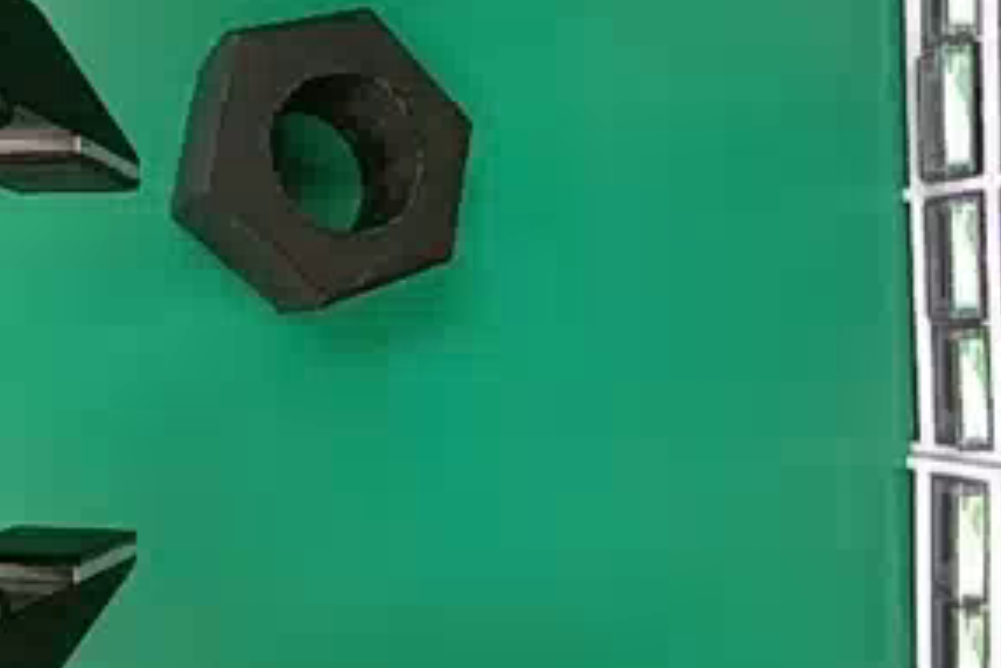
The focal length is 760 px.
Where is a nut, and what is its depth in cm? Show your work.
Pixel: (327, 64)
Edges: (301, 308), (344, 14)
Size in pixels = √((344 - 301)² + (308 - 14)²) = 297 px
Actual size ≈ 9.3 cm
Distance = focal length · actual size / size in pixels = 760 · 9.3 / 297 = 23.8 cm
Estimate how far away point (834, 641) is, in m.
0.451
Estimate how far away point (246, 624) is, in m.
0.274
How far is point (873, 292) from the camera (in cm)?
45.8
